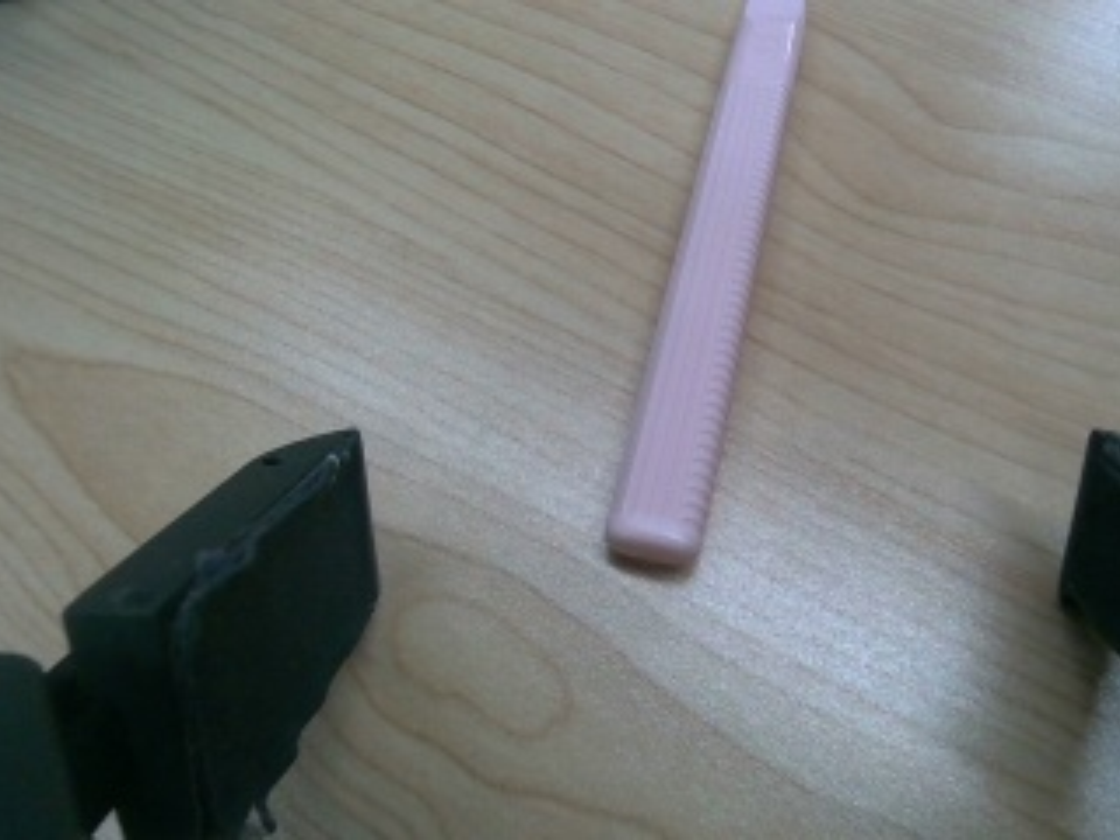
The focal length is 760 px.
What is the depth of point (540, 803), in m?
0.089
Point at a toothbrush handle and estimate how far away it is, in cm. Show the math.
Position in the image: (691, 351)
Opposite edges: (674, 270), (752, 289)
Span in the image = sqrt((752 - 674)^2 + (289 - 270)^2) = 80 px
Actual span ≈ 1.2 cm
Distance from the camera = focal length * actual span / span in the image = 760 * 1.2 / 80 = 11.4 cm
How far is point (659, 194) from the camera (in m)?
0.132
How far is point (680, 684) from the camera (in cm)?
9.5
